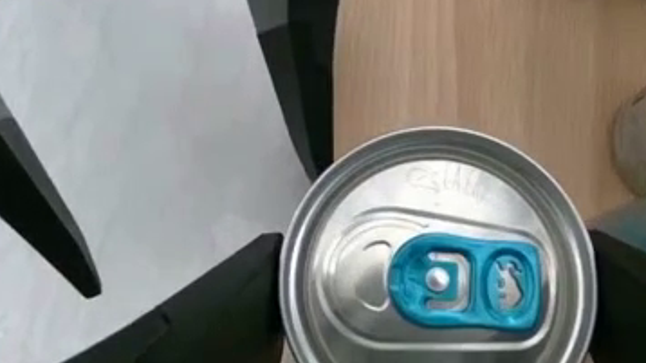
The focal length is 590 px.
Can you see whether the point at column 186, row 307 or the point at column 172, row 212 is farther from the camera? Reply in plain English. Of the point at column 186, row 307 and the point at column 172, row 212, the more remote from the camera is the point at column 172, row 212.
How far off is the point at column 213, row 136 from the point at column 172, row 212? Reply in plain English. The 3D distance between the point at column 172, row 212 and the point at column 213, row 136 comes to 42 millimetres.
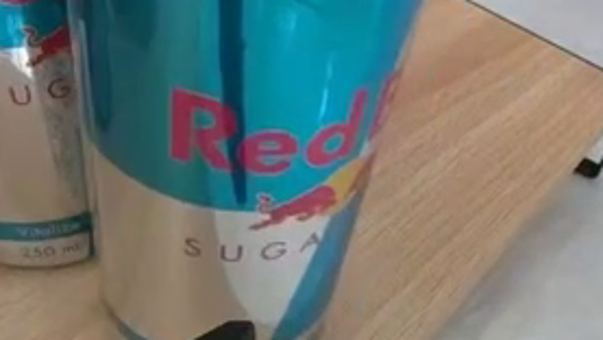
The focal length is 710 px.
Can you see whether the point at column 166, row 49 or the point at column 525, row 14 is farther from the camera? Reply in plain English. Of the point at column 166, row 49 and the point at column 525, row 14, the more remote from the camera is the point at column 525, row 14.
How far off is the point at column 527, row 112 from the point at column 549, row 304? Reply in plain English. The 3D distance between the point at column 549, row 304 and the point at column 527, row 112 comes to 68 millimetres.
